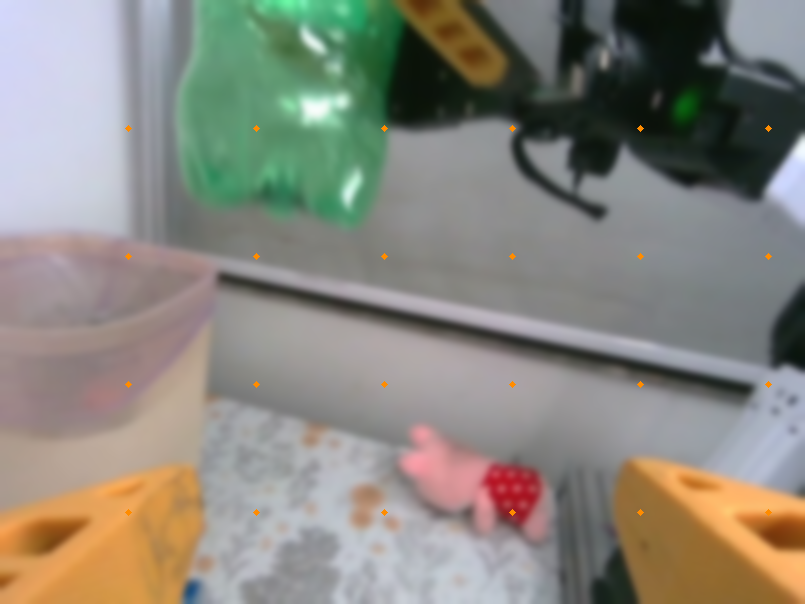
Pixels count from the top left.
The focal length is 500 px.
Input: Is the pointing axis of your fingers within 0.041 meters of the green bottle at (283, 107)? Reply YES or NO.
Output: NO.
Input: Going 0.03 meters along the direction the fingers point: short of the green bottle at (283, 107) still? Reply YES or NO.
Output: YES.
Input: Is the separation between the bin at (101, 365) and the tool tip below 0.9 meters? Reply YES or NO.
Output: YES.
